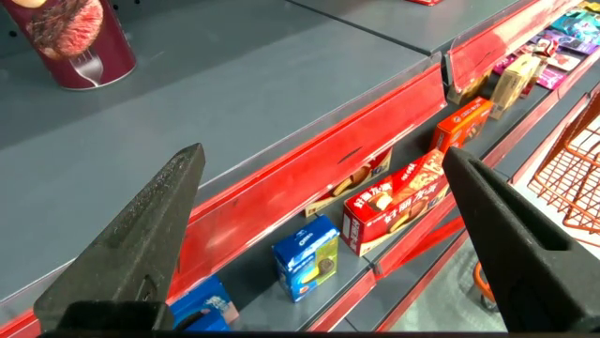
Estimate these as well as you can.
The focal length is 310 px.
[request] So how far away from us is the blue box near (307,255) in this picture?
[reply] 47.5cm.
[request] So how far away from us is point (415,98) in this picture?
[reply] 25.5cm.
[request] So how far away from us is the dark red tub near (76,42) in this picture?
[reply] 22.8cm.
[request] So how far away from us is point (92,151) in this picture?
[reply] 20.6cm.
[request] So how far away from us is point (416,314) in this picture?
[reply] 100.8cm.
